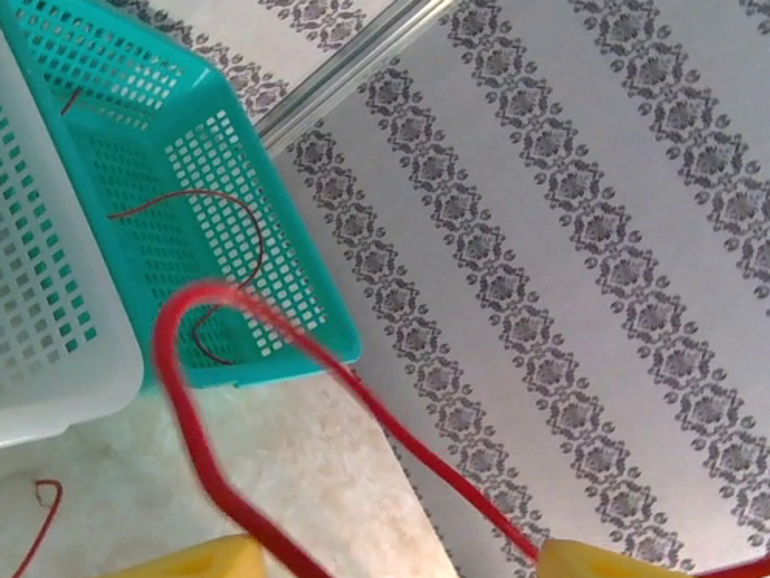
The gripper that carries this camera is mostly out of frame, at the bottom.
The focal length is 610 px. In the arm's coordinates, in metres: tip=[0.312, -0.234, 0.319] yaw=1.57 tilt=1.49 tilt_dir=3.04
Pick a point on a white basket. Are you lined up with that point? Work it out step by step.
White basket: pixel (25, 352)
Going straight down, the gripper lands: below the image
Offset right in the image ≈ -0.040 m
Offset up in the image ≈ 0.232 m
Image right, in the arm's axes = (cos(yaw), sin(yaw)) = (cos(1.57), sin(1.57)) = (0.001, 1.000)
Image up, in the arm's axes = (-sin(yaw), cos(yaw)) = (-1.000, 0.001)
Move = offset right · image right + offset up · image up = -0.040 · (0.001, 1.000) + 0.232 · (-1.000, 0.001) = (-0.232, -0.040) m
New position = tip + move = (0.312, -0.234) + (-0.232, -0.040) = (0.080, -0.274) m
Length of the move = √((-0.232)² + (-0.040)²) = 0.235 m
Lined up (within 0.02 m)? 0.235 ≥ 0.02, so no
